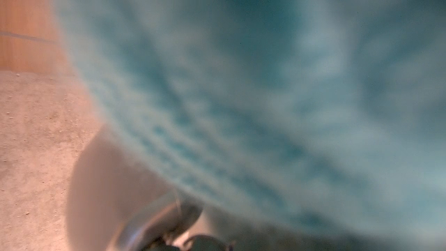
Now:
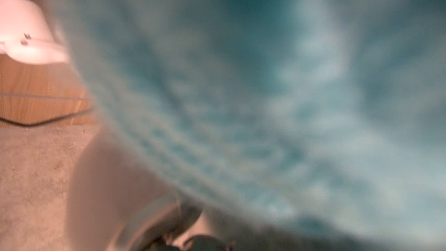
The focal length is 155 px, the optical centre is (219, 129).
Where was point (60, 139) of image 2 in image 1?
[54, 89]
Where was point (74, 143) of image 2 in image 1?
[69, 95]
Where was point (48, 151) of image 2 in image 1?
[42, 100]
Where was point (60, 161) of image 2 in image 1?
[56, 111]
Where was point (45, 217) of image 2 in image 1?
[43, 163]
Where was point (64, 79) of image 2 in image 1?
[46, 17]
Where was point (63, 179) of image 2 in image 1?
[59, 129]
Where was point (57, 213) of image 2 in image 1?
[55, 160]
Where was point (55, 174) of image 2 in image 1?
[51, 124]
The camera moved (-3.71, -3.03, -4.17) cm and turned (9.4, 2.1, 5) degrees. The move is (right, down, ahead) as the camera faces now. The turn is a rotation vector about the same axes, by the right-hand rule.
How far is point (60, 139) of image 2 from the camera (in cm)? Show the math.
Match in image 1: (54, 89)
Lens distortion: small
Corrected for the turn = (54, 89) rotated by (-9.4, -2.1, -5) degrees = (43, 129)
Shift in x = 43 - 60 = -17 px
Pixels from centre = 43 - 219 = -176 px
Depth = (focal length · move right - pixels from centre · move ahead) / shift = (155 · (-3.71) - (-176) · (-4.17)) / (-17) = (-575.05 - 733.92) / (-17) = -1308.97 / (-17) = 77.0 cm
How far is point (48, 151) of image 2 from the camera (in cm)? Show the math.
Match in image 1: (42, 100)
Lens distortion: small
Corrected for the turn = (42, 100) rotated by (-9.4, -2.1, -5) degrees = (29, 141)
Shift in x = 29 - 48 = -19 px
Pixels from centre = 29 - 219 = -190 px
Depth = (focal length · move right - pixels from centre · move ahead) / shift = (155 · (-3.71) - (-190) · (-4.17)) / (-19) = (-575.05 - 792.3) / (-19) = -1367.35 / (-19) = 72.0 cm
